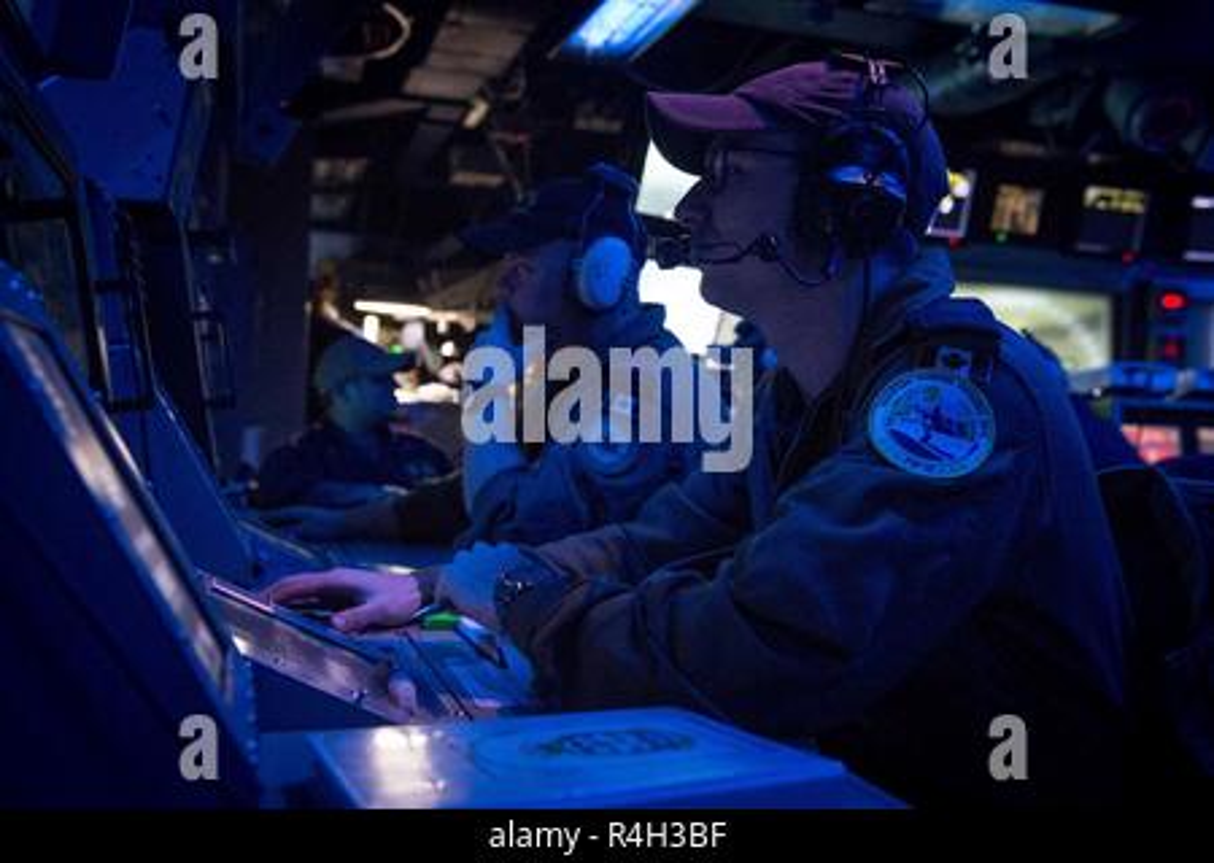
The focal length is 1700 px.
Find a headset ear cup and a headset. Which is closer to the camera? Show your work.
Headset ear cup: at (602, 273), depth ≈ 237.2 cm
Headset: at (840, 184), depth ≈ 142.2 cm
Depths: 142.2 < 237.2
Closer: headset
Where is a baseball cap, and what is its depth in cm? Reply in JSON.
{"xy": [799, 114], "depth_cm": 147.6}
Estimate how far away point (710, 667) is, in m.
1.253
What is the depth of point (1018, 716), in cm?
131.0
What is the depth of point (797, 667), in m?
1.228
